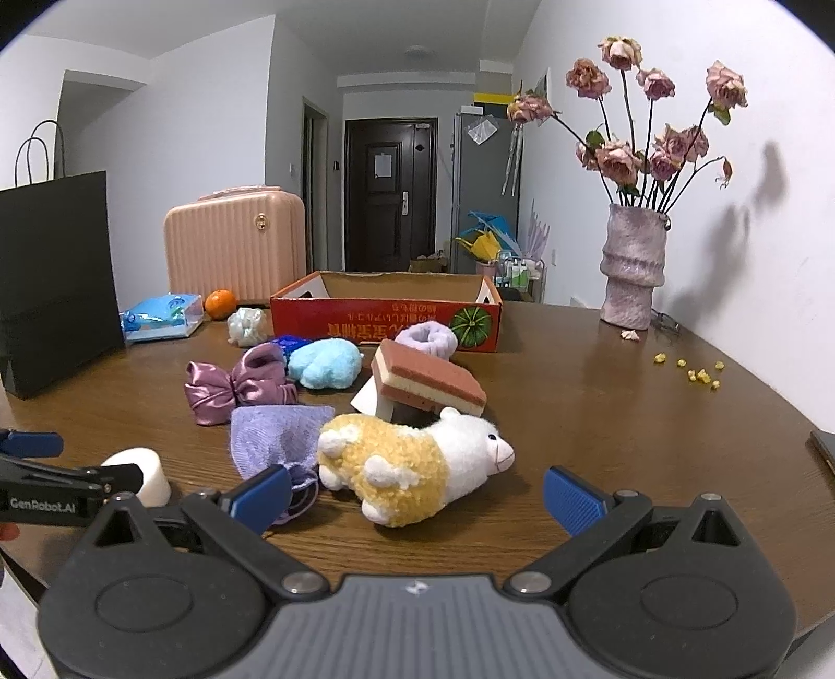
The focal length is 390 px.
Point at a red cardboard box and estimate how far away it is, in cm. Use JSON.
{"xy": [358, 307], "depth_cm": 52.0}
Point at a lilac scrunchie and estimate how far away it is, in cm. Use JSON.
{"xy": [430, 338], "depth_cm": 43.2}
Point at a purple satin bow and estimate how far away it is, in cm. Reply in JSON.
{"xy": [256, 380], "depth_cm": 35.7}
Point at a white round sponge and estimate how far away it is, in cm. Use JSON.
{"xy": [155, 493], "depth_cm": 22.8}
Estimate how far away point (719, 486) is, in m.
0.265
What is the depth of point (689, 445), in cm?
32.6
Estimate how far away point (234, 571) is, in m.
0.054
